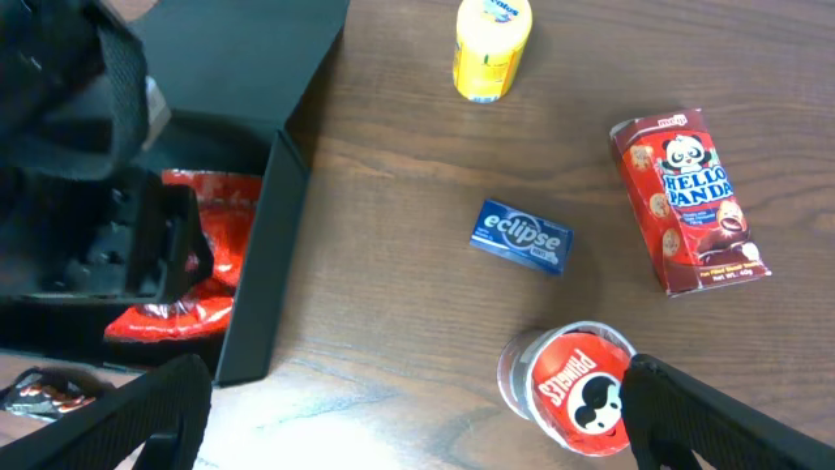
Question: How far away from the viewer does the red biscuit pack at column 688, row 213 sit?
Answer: approximately 32.0 cm

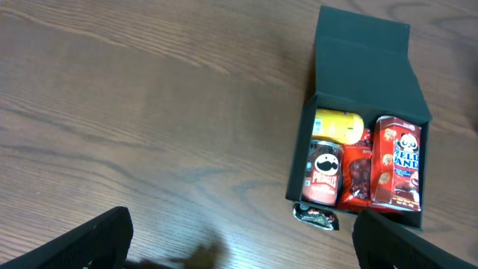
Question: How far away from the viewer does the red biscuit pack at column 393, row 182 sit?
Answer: approximately 37.2 cm

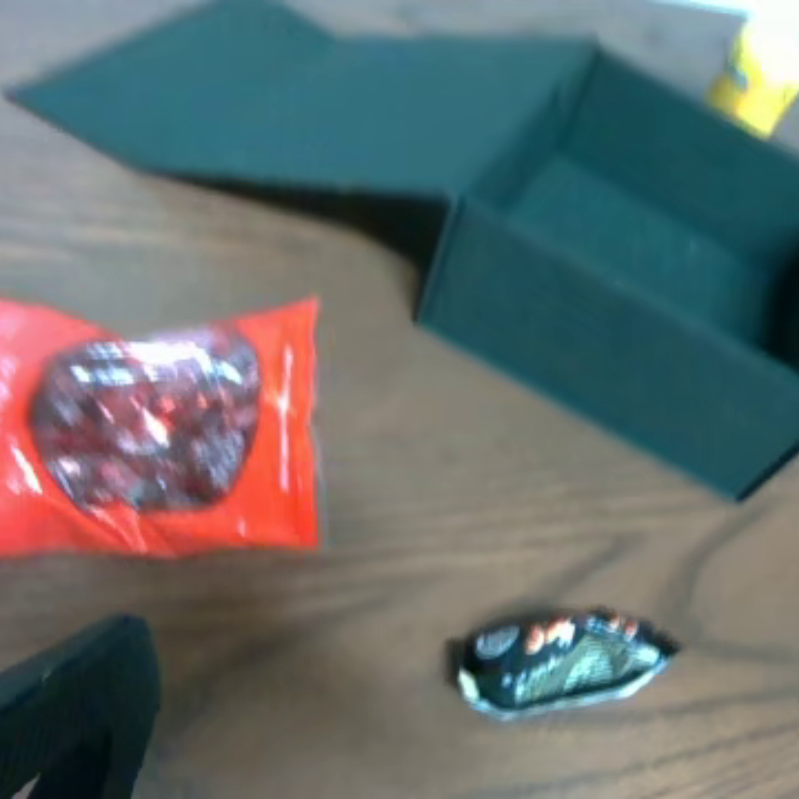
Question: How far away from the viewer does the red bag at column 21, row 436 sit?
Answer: approximately 22.9 cm

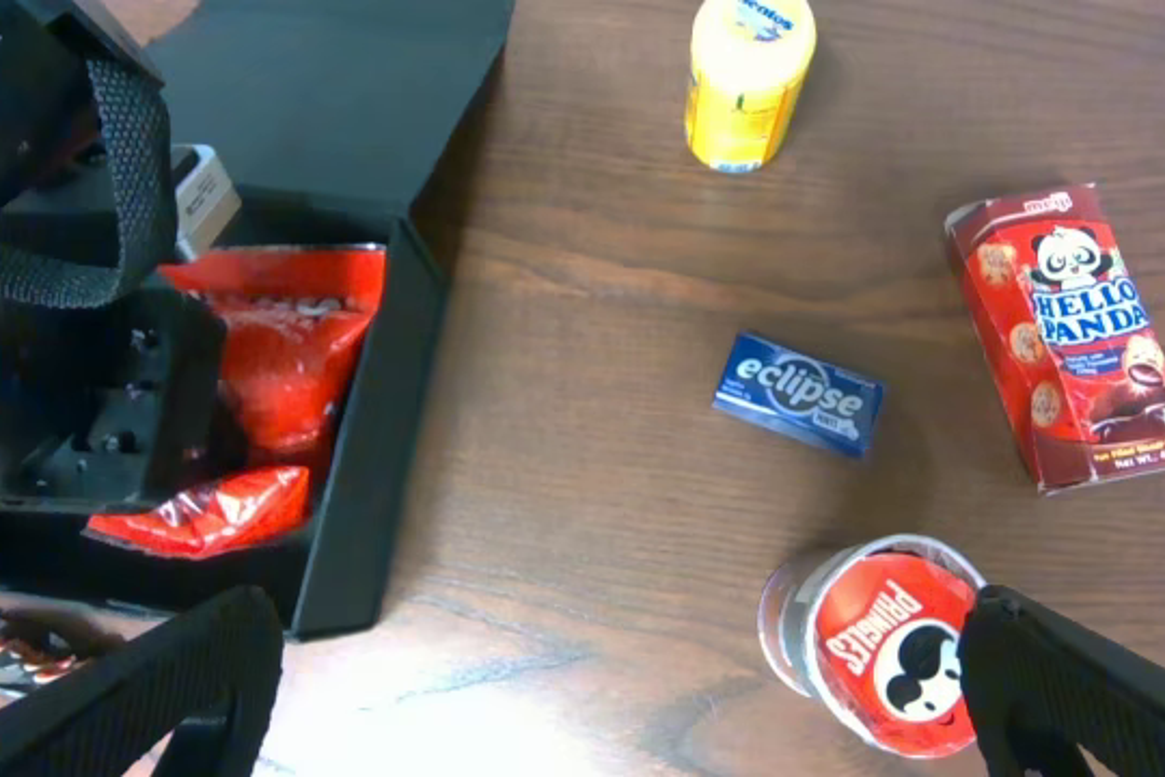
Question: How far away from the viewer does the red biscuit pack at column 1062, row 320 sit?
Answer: approximately 32.5 cm

